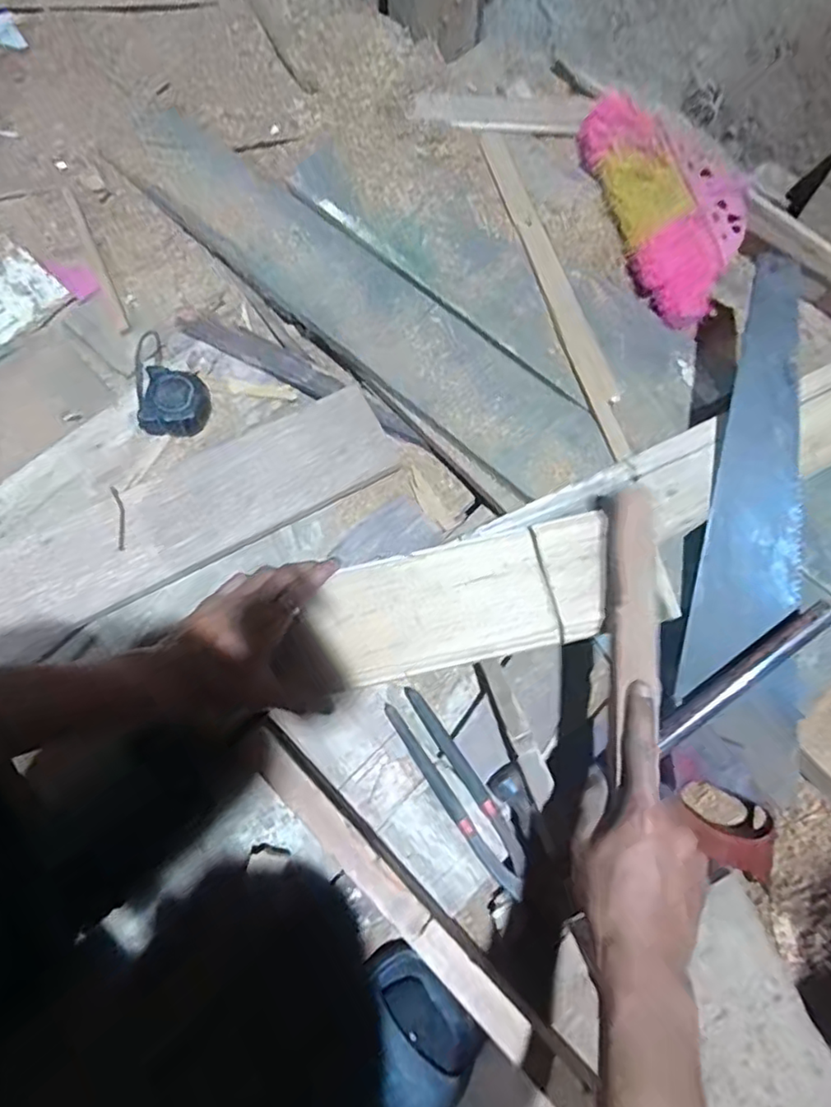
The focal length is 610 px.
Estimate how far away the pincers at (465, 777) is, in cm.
54.4
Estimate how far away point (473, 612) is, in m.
0.51
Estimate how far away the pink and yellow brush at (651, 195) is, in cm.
67.8
